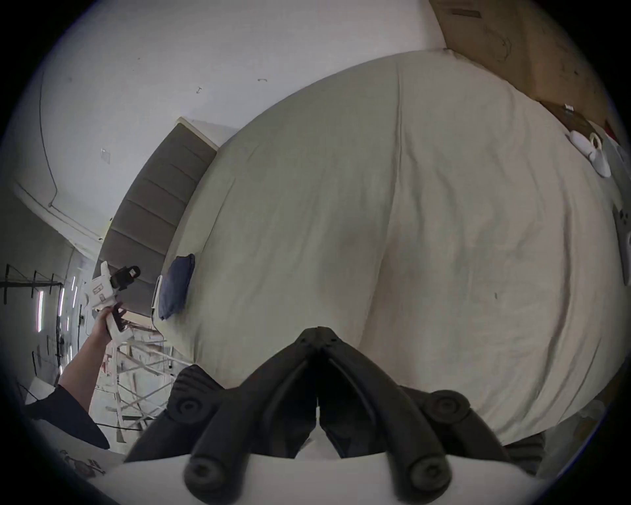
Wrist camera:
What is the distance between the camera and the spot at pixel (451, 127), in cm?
The depth is 22.4 centimetres.
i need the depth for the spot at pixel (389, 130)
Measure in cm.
Depth: 29.2 centimetres.
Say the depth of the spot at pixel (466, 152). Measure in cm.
Approximately 19.8 centimetres.
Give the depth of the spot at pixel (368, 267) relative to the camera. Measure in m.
It's 0.225 metres away.
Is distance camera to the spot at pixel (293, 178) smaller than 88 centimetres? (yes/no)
Yes
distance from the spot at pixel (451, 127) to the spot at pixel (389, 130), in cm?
Straight line: 12.0 centimetres.
